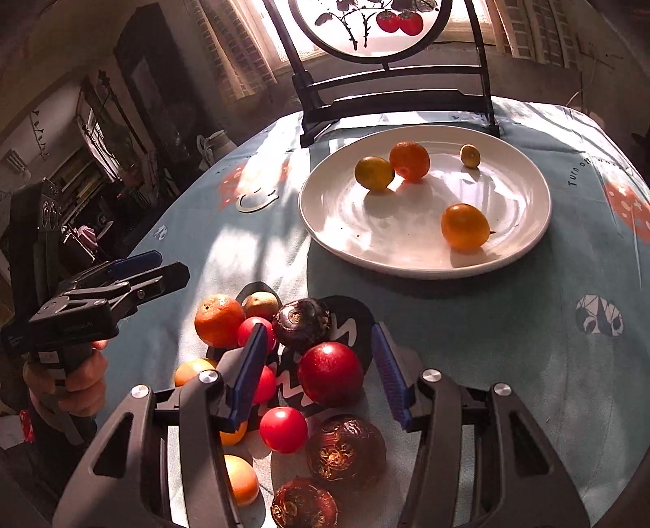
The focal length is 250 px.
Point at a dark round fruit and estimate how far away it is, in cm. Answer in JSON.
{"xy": [346, 453], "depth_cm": 10.0}
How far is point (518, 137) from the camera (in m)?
0.252
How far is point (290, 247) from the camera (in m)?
0.254
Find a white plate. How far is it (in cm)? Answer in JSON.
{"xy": [389, 232], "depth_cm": 21.5}
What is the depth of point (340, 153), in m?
0.299
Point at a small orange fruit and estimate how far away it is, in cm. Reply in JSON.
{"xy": [409, 158], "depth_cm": 22.9}
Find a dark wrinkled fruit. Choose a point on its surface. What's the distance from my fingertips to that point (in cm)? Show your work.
Where the fingertips would meet: at (324, 333), depth: about 12.9 cm
Dark wrinkled fruit: at (301, 325), depth: about 16.6 cm
Ahead = object depth - fingertip depth = 16.6 - 12.9 = 3.7 cm
Right of the fingertips: about -1.5 cm
Down from the fingertips: about 0.5 cm
Straight-line distance = sqrt(ahead^2 + right^2 + down^2) = sqrt(3.7^2 + (-1.5)^2 + 0.5^2) = 4.0 cm
